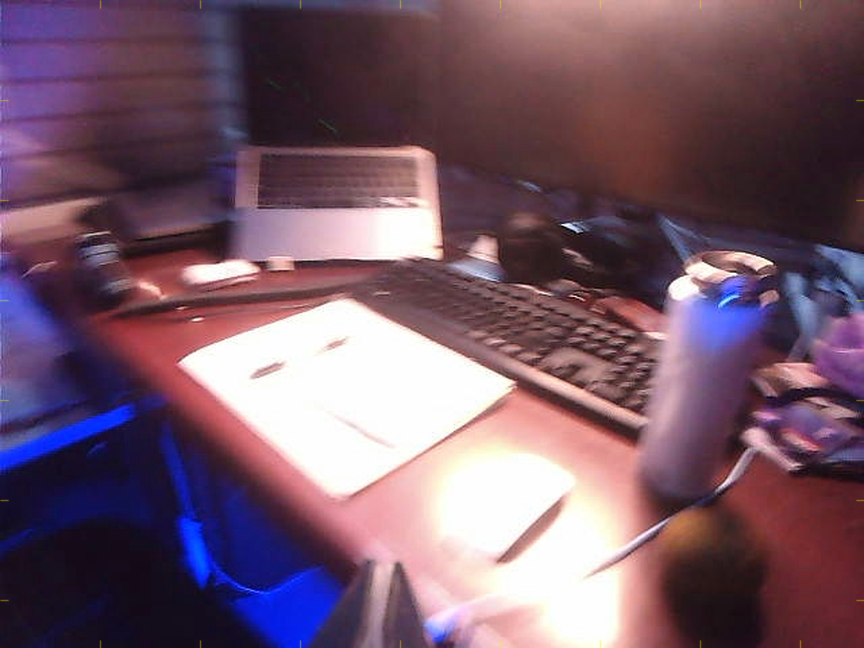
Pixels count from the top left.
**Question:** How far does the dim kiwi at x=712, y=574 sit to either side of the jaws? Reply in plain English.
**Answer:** With respect to the gripper tips, the lateral displacement of the dim kiwi at x=712, y=574 is 18.3 cm right.

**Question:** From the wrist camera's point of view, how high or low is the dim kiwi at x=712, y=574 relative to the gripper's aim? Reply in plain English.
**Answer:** To bring the jaws onto the dim kiwi at x=712, y=574 vertically in the wrist view, the gripper should travel 25.9 cm down.

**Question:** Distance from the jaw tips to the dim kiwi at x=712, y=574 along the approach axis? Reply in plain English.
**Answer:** In the gripper's forward direction, the gap from the tips to the dim kiwi at x=712, y=574 measures 21.2 cm.

